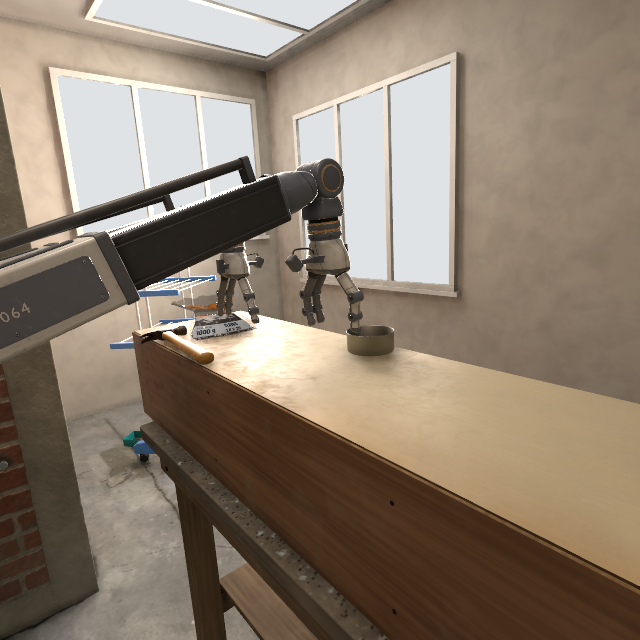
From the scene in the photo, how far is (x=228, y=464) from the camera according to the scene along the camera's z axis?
33.61 inches

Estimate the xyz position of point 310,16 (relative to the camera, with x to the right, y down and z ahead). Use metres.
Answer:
(-0.064, -2.037, 2.890)

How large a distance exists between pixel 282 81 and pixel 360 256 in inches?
68.13

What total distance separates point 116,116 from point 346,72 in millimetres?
1714

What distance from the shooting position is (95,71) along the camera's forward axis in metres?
3.042

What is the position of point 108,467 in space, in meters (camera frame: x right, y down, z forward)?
(-1.244, 0.867, 2.533)

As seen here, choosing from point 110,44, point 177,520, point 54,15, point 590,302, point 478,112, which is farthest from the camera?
point 110,44

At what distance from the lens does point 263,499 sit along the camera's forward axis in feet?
2.485

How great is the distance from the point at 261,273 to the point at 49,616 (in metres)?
3.016

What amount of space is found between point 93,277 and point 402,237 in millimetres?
2713

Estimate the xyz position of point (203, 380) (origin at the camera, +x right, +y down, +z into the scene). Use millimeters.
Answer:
(-237, 123, 878)

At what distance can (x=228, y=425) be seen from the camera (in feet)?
2.689

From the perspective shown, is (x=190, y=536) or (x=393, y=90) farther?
(x=393, y=90)

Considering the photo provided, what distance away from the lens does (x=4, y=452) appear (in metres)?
1.405

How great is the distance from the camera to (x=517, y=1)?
86.29 inches

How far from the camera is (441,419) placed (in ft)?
1.914

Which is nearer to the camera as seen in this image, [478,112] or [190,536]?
[190,536]

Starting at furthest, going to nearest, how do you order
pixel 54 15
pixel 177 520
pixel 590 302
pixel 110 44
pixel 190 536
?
pixel 110 44 → pixel 54 15 → pixel 590 302 → pixel 177 520 → pixel 190 536

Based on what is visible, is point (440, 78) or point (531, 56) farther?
point (440, 78)

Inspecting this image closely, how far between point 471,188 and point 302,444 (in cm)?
235.5

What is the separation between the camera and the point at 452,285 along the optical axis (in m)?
2.736

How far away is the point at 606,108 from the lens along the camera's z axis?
1.985 metres

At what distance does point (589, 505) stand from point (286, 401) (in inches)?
16.19
